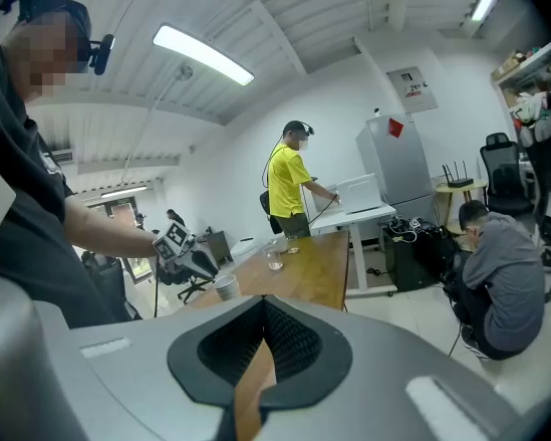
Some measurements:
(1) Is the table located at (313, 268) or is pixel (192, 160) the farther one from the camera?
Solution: Pixel (192, 160)
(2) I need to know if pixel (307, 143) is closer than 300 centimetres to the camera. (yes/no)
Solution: Yes
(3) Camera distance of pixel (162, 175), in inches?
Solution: 155.1 inches
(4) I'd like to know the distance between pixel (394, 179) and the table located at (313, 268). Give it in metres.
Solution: 1.293 metres
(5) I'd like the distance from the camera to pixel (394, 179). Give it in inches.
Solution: 47.7 inches
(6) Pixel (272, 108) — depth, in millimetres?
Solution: 2099 millimetres
